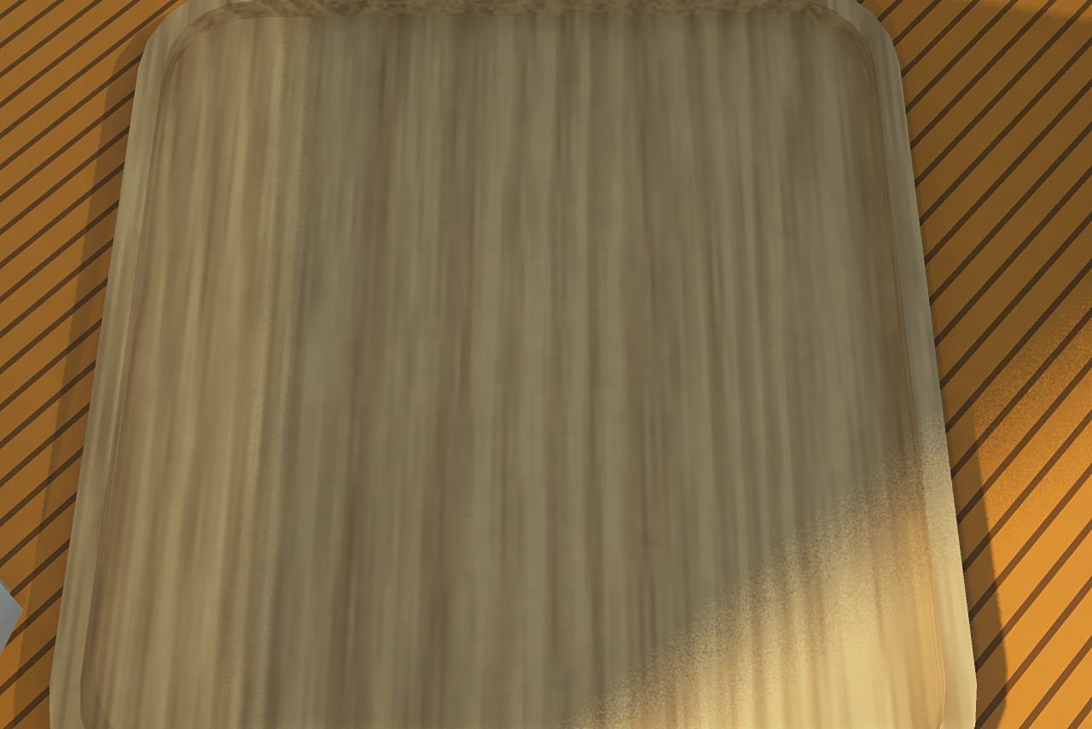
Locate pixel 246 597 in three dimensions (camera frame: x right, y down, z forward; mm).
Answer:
(-77, 60, 418)

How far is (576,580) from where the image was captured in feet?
1.375

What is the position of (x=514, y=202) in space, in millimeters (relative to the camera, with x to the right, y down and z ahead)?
(-9, -47, 473)

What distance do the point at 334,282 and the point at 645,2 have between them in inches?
5.16

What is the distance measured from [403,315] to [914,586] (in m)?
0.156

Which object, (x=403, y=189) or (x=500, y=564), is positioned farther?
(x=403, y=189)

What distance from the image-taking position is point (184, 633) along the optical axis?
0.413 metres

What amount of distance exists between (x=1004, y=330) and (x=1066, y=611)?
0.082 metres

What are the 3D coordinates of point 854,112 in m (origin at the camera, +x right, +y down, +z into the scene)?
(0.092, -0.075, 0.487)

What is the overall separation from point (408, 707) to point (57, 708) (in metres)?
0.085

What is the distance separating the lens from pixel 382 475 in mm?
433

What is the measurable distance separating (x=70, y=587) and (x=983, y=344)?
0.253 metres

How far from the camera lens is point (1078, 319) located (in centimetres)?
45.7

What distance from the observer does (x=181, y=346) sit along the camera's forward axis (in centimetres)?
45.2

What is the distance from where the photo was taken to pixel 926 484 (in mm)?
422

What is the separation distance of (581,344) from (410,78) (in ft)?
0.343

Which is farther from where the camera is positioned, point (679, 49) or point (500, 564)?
point (679, 49)

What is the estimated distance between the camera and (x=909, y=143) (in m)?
0.471

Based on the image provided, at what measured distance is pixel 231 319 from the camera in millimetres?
456

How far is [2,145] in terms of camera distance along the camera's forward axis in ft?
1.598
